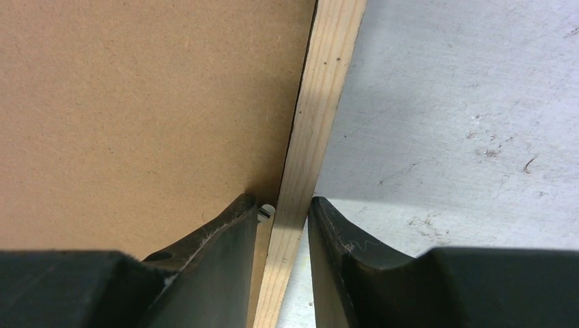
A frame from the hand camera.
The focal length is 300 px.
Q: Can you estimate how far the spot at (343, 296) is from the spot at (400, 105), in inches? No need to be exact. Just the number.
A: 3
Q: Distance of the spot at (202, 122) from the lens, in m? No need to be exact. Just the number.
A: 0.13
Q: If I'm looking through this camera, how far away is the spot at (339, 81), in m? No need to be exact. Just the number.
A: 0.10
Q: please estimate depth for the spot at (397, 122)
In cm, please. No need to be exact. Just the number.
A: 13
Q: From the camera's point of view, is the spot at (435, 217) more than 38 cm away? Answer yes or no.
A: No
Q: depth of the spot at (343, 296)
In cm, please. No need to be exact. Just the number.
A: 7
